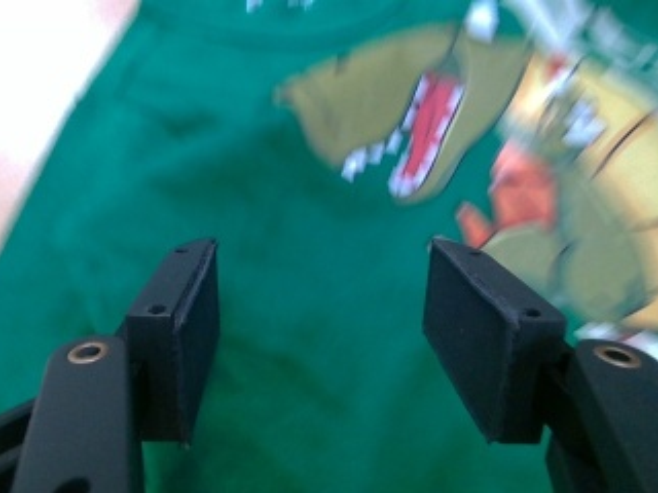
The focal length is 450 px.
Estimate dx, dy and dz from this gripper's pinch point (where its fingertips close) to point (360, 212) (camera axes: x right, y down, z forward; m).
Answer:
(0.012, -0.019, 0.035)

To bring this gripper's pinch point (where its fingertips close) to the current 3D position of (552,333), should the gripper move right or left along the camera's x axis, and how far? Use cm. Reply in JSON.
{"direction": "right", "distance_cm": 3.5}

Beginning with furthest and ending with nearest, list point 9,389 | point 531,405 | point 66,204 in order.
point 66,204, point 9,389, point 531,405

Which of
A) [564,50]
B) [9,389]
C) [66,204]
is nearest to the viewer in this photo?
[9,389]

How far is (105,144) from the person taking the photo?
0.505ft

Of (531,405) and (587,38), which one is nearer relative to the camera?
(531,405)

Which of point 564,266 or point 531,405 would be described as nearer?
point 531,405

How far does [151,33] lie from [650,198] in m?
0.198

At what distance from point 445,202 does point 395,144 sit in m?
0.028

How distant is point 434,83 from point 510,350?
0.434ft

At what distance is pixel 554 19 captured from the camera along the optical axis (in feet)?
0.648

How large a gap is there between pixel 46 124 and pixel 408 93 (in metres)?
0.137

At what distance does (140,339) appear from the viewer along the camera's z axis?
0.068 meters

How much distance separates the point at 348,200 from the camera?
0.151 m

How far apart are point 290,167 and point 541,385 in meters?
0.107

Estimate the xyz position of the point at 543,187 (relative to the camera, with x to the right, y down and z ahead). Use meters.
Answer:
(0.071, -0.020, 0.156)

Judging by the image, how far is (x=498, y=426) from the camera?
0.075 metres

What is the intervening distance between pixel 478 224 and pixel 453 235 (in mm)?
12

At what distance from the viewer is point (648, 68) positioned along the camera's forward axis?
0.186 m

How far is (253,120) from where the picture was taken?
0.534ft

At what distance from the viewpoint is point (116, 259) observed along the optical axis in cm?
13.2

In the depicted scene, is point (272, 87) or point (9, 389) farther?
point (272, 87)

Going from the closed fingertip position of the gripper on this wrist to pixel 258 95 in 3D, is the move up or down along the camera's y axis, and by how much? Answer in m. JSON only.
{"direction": "up", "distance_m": 0.066}

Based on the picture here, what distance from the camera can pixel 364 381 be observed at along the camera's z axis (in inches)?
4.88

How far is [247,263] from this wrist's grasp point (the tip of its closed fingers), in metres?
0.031

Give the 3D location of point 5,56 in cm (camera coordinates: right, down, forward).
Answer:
(-13.4, -7.9, 17.2)

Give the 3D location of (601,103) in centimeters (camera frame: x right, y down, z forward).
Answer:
(10.1, -5.3, 17.6)
